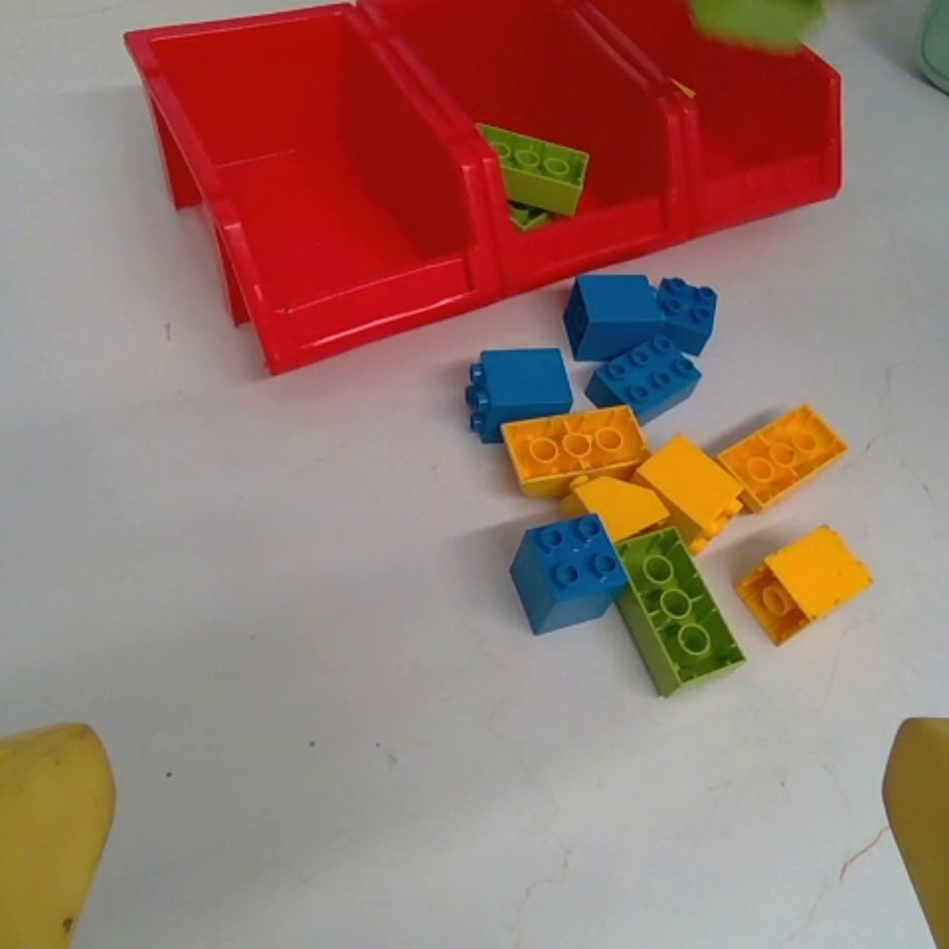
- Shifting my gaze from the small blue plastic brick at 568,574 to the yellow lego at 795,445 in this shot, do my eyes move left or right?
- Right.
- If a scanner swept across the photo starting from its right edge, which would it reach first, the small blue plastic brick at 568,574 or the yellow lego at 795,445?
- The yellow lego.
